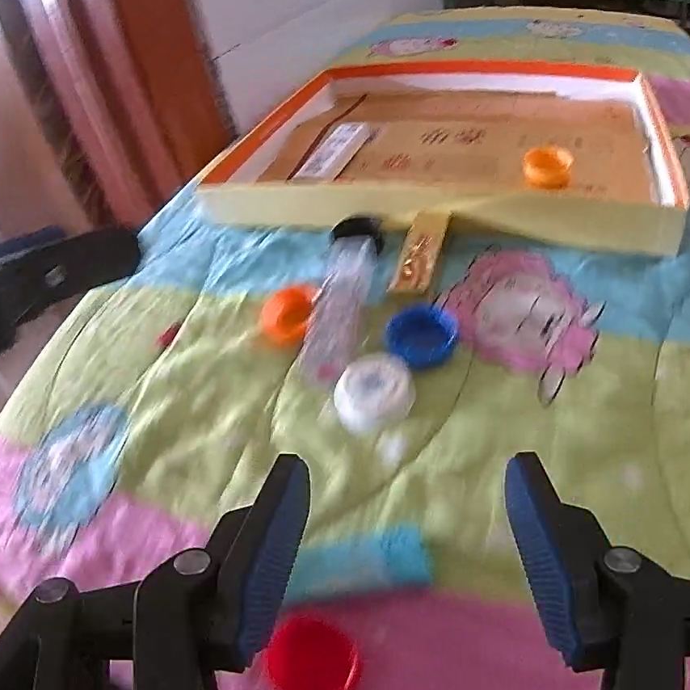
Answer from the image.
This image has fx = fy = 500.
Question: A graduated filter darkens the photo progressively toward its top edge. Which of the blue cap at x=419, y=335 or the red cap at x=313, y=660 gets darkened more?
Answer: the blue cap

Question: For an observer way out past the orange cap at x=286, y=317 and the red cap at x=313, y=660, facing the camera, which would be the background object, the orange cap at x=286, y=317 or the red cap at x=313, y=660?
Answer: the red cap

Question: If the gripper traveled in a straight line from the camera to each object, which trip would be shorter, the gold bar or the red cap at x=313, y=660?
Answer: the red cap

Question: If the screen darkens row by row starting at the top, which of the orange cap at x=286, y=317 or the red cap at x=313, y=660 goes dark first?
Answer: the orange cap

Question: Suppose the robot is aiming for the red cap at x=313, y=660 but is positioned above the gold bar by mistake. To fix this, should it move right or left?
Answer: left

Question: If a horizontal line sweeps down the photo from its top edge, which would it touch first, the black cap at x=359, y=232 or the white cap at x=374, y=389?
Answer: the black cap

